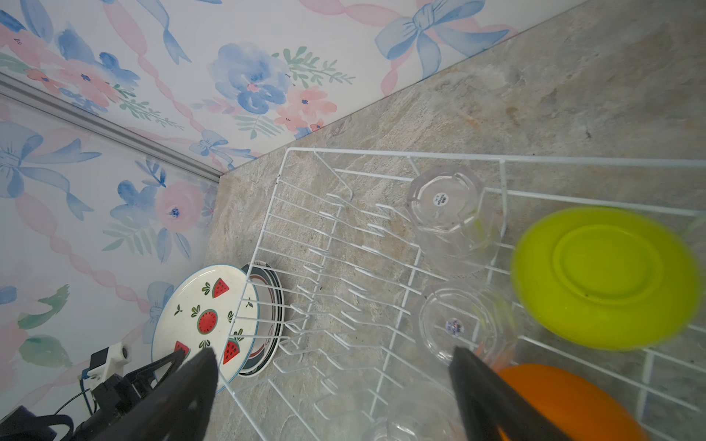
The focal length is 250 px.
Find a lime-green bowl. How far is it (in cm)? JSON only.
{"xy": [606, 280], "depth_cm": 16.9}
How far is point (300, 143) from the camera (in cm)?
56.3
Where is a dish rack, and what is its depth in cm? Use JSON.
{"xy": [337, 244], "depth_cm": 42.8}
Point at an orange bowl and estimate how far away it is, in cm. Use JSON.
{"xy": [574, 405], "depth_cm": 16.9}
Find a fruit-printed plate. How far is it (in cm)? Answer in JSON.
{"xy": [197, 317], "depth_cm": 44.6}
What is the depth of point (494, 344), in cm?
17.4
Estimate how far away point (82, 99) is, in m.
0.529
